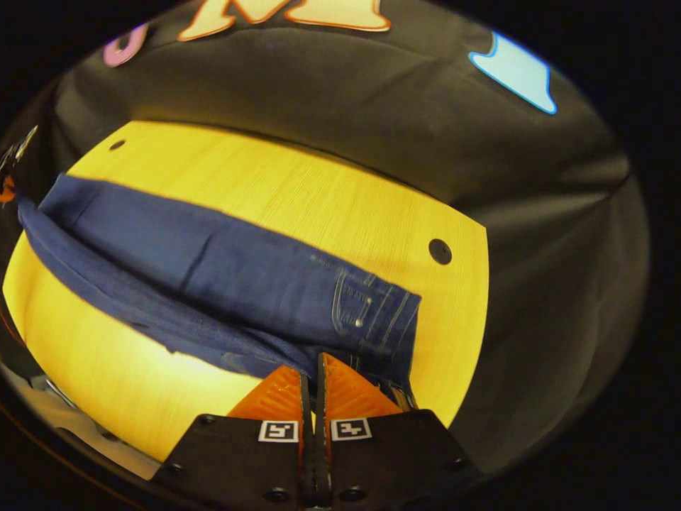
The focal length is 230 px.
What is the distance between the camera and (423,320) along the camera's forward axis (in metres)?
0.369

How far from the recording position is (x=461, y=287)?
1.402ft

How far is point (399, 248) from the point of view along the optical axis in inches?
16.24

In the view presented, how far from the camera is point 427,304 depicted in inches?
15.11

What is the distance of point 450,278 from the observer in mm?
426

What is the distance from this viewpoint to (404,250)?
41.4cm

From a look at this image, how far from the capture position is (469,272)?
17.79 inches

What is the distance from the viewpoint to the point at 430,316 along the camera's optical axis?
37.7cm

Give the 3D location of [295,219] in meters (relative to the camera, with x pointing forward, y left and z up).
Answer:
(0.367, 0.074, 0.068)

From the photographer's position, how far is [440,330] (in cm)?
37.3
